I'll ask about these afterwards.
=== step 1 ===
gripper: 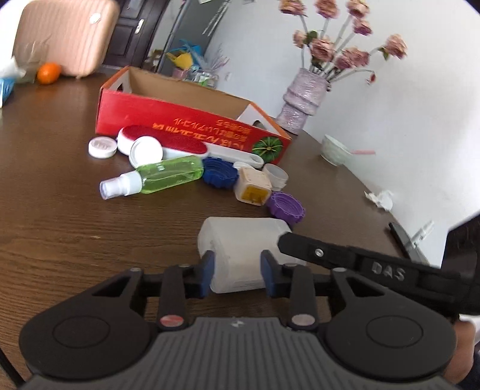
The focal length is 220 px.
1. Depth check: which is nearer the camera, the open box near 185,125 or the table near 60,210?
table
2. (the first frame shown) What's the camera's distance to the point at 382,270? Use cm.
10.3
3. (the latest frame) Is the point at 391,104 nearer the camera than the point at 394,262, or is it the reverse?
point at 394,262
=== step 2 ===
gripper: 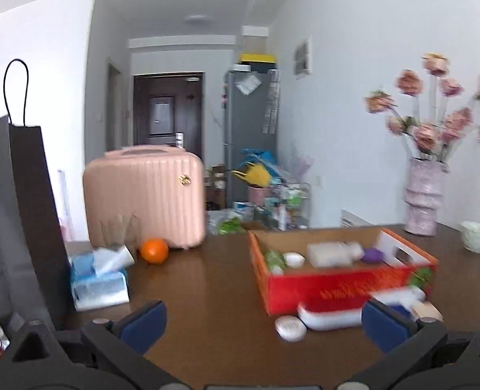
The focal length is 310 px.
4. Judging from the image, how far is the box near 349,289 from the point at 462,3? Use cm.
110.9
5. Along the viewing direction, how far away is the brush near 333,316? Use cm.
40.4
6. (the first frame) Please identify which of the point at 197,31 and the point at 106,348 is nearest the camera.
point at 106,348
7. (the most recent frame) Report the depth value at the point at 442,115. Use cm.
96.3
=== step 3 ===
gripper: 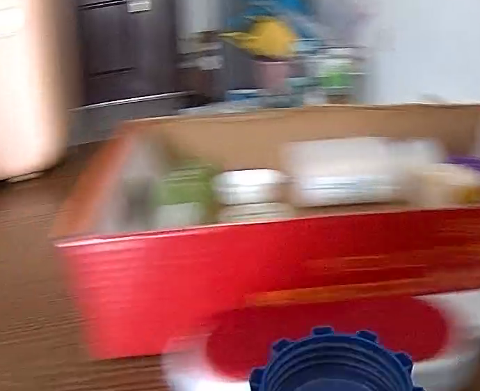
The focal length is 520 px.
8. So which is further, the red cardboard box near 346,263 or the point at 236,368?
red cardboard box near 346,263
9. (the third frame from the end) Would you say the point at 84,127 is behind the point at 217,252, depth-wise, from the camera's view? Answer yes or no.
yes
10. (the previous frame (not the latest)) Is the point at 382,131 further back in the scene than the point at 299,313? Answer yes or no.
yes
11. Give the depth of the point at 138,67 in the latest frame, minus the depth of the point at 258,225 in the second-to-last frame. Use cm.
192.1
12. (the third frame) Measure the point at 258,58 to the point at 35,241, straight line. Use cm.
261.4
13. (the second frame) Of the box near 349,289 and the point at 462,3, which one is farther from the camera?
point at 462,3
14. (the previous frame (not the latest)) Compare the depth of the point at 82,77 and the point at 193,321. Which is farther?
point at 82,77
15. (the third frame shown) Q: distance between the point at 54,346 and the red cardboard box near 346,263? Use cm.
16.6
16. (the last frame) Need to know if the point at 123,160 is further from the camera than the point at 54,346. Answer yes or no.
yes
